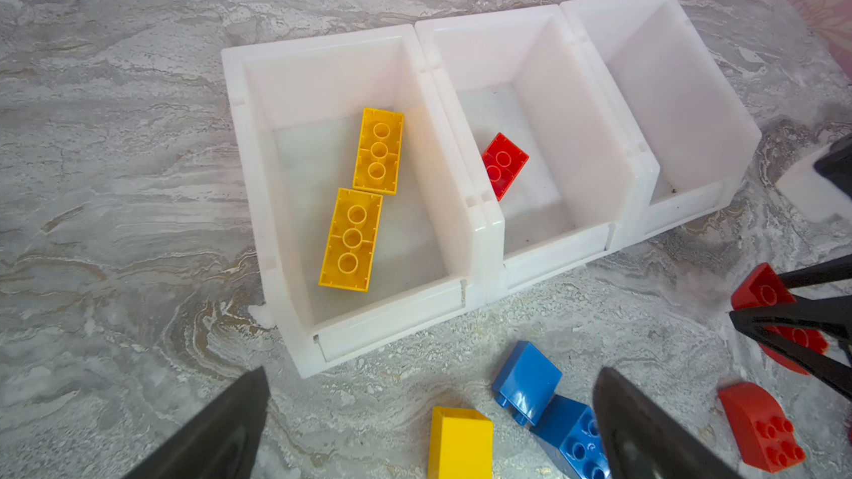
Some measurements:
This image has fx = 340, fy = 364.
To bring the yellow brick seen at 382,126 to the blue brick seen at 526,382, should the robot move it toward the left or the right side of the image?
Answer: Right
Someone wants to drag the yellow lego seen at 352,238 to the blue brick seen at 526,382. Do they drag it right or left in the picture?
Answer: Right
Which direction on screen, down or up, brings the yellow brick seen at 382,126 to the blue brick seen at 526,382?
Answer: Down
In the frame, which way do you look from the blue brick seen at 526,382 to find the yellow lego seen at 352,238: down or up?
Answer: Up
